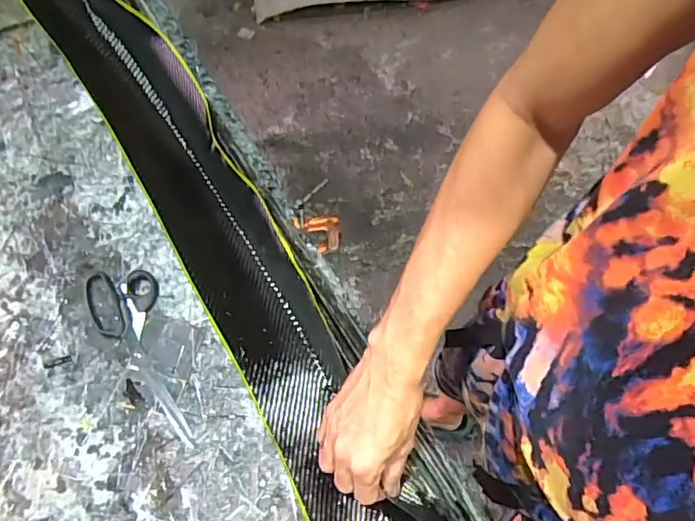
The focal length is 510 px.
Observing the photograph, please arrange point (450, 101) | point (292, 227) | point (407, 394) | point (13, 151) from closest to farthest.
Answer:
1. point (407, 394)
2. point (292, 227)
3. point (13, 151)
4. point (450, 101)

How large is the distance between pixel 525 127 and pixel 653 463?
8.74 inches

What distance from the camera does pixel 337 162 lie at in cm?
173.2

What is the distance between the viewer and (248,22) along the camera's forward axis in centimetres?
205.2

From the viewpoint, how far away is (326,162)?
1744 mm

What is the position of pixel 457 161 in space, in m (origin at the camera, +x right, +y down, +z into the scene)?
(0.082, -0.074, 0.385)

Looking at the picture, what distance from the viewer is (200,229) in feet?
2.141

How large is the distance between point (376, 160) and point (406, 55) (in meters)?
0.532

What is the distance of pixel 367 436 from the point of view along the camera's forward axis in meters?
0.410

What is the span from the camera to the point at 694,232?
0.228m

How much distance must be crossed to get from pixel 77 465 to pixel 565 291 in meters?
0.549

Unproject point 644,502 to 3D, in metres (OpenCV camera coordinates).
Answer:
(0.172, 0.140, 0.298)

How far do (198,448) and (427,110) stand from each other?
1479mm

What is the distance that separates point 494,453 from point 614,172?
345 millimetres

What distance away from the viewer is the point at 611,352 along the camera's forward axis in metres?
0.294

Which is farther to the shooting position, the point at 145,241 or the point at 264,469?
the point at 145,241

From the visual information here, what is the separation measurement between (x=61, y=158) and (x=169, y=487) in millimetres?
485

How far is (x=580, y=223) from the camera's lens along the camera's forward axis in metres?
0.367

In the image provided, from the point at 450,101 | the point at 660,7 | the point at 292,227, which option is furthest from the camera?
the point at 450,101

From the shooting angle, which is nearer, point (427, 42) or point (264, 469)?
point (264, 469)

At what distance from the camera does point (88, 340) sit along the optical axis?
632mm

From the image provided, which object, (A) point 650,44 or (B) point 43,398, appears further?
(B) point 43,398

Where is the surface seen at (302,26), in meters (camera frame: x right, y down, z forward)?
(-0.179, -0.935, 2.049)
